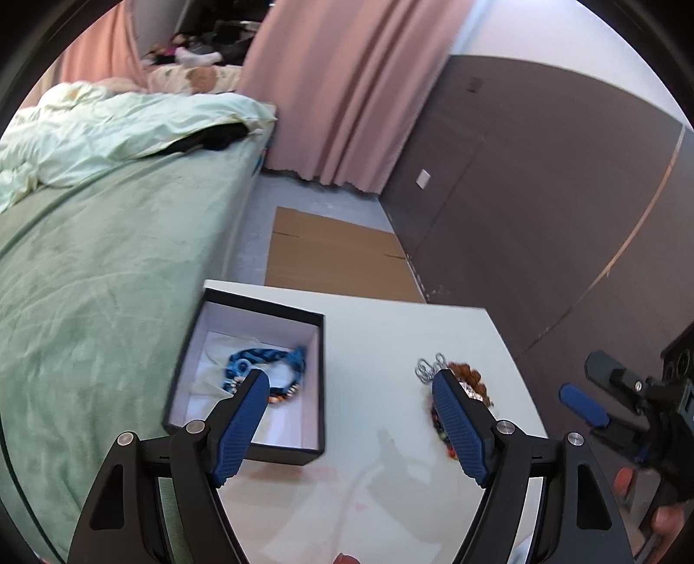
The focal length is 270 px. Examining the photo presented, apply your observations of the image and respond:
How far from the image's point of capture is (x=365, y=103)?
1180 millimetres

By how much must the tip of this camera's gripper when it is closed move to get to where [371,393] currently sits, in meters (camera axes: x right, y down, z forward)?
(0.022, 0.056, 0.124)

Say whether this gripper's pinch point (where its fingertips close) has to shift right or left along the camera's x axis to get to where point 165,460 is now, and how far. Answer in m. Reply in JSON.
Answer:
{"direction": "left", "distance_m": 0.056}

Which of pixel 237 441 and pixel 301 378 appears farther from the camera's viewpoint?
pixel 301 378

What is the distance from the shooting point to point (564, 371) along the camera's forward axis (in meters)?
0.517

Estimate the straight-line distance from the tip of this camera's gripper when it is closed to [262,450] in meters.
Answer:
0.076

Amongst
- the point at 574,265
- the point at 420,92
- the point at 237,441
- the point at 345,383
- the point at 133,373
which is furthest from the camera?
the point at 420,92

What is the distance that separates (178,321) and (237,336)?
70 millimetres

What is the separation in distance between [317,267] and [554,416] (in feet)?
3.194

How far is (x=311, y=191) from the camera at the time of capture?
150.5 centimetres

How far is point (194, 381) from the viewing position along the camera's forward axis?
0.185 m

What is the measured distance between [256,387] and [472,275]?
957 mm

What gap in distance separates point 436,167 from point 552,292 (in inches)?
34.52

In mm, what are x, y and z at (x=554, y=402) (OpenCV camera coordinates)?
(549, 269, 522)

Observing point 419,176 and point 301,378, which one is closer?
point 301,378

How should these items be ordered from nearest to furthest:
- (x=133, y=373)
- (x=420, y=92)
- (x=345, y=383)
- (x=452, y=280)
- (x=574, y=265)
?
(x=133, y=373), (x=345, y=383), (x=574, y=265), (x=452, y=280), (x=420, y=92)

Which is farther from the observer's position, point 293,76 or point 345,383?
point 293,76

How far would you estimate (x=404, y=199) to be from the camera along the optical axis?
4.698ft

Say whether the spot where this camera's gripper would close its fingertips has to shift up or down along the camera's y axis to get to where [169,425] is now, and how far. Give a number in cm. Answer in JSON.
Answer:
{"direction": "down", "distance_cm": 3.7}

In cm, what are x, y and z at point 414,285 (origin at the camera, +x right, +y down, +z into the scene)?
(30.0, -7.6, 120.1)

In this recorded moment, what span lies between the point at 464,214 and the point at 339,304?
2.900 ft

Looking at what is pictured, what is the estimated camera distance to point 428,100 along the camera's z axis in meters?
1.240

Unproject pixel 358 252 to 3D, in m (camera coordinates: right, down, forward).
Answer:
(0.043, -0.229, 1.221)

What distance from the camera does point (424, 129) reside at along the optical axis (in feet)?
4.162

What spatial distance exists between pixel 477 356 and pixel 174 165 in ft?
2.170

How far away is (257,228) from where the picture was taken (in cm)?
108.6

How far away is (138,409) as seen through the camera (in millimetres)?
154
